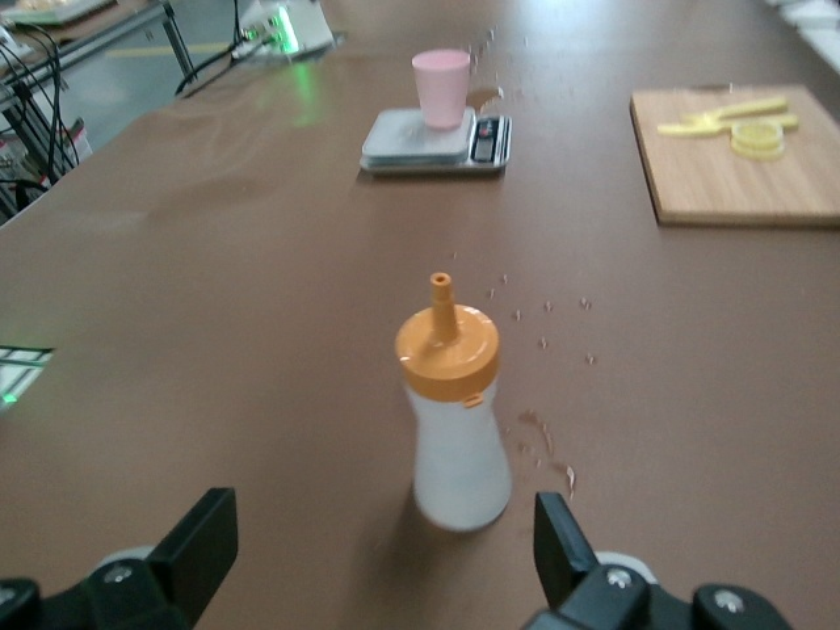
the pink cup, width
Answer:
6.6 cm
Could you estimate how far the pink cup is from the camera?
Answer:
64.0 cm
